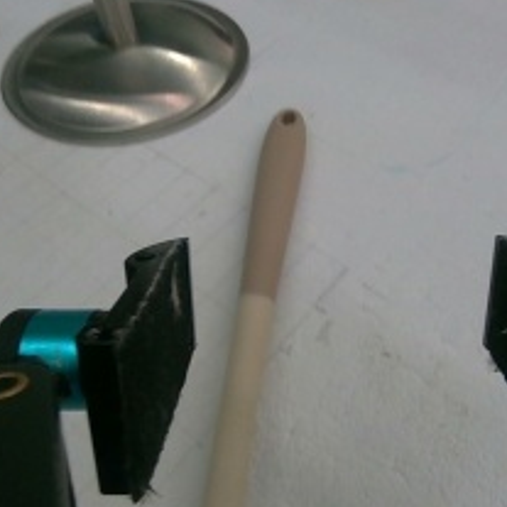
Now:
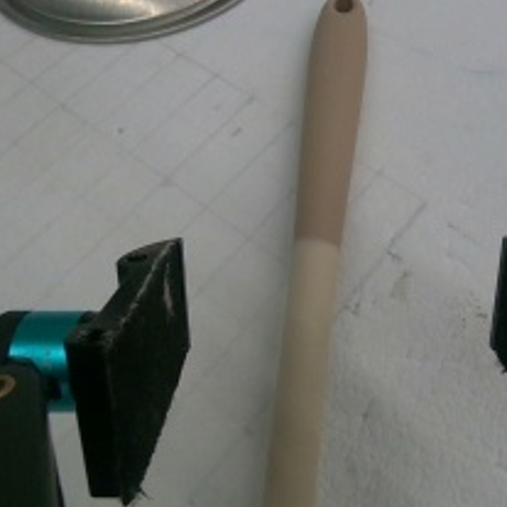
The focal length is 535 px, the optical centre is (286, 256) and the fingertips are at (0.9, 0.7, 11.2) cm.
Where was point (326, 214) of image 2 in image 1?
[266, 274]
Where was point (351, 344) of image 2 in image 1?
[283, 377]
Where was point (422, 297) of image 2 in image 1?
[340, 340]
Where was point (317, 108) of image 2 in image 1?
[263, 196]
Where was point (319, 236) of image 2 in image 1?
[259, 292]
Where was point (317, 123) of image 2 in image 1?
[262, 208]
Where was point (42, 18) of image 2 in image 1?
[52, 125]
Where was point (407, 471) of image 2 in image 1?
[323, 474]
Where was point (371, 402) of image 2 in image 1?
[296, 421]
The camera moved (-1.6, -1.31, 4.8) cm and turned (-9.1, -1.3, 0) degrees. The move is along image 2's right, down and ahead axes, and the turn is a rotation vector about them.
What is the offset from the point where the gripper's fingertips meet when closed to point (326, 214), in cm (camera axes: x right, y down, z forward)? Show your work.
In image 1: (266, 274)
Lens distortion: small
Corrected for the turn = (266, 274) rotated by (9.1, 1.3, 0) degrees = (278, 189)
Shift in x = 278 − 326 = -48 px
Pixels from centre = 278 − 286 = -8 px
Depth = (focal length × move right − pixels from centre × move ahead) / shift = (535 × (-1.6) − (-8) × 4.8) / (-48) = (-856 − (-38.4)) / (-48) = -817.6 / (-48) = 17.0 cm
Right of the camera = (x − centre x) × depth / focal length = (326 − 286) × 17.0 / 535 = 1.3 cm
Down from the camera = (y − centre y) × depth / focal length = (214 − 256) × 17.0 / 535 = -1.3 cm
From the fingertips = (right, down, depth) − fingertips = (1.3, -1.3, 17.0) − (0.9, 0.7, 11.2) = (0.4, -2.0, 5.8) cm
Would closing now pinch that exact spot? no
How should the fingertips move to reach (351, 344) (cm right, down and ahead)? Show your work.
In image 1: (283, 377)
Lens distortion: small
Corrected for the turn = (283, 377) rotated by (9.1, 1.3, 0) degrees = (295, 290)
Shift in x = 295 − 351 = -56 px
Pixels from centre = 295 − 286 = 9 px
Depth = (focal length × move right − pixels from centre × move ahead) / shift = (535 × (-1.6) − 9 × 4.8) / (-56) = (-856 − 43.2) / (-56) = -899.2 / (-56) = 16.1 cm
Right of the camera = (x − centre x) × depth / focal length = (351 − 286) × 16.1 / 535 = 2.0 cm
Down from the camera = (y − centre y) × depth / focal length = (344 − 256) × 16.1 / 535 = 2.6 cm
From the fingertips = (right, down, depth) − fingertips = (2.0, 2.6, 16.1) − (0.9, 0.7, 11.2) = (1.1, 1.9, 4.9) cm
Would closing now pinch that exact spot? no
